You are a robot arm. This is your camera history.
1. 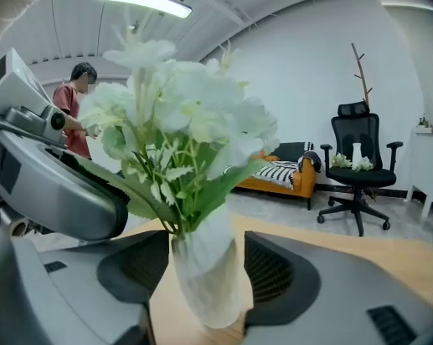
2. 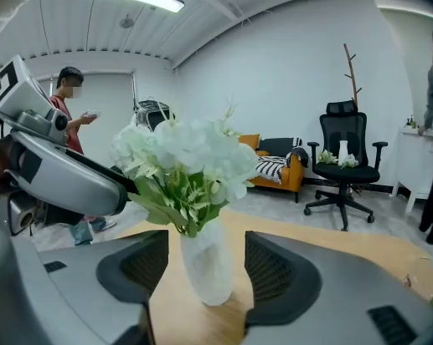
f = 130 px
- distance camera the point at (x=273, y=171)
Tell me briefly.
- About 1.26 meters.
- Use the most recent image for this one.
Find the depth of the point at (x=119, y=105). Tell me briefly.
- I'd estimate 1.99 meters.
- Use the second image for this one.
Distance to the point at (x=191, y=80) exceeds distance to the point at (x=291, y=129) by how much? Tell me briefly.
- Roughly 0.85 meters.
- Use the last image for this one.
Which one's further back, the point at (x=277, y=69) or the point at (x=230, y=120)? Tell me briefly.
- It's the point at (x=230, y=120).
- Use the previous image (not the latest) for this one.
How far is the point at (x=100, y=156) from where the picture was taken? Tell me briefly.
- 1.81 meters, roughly.
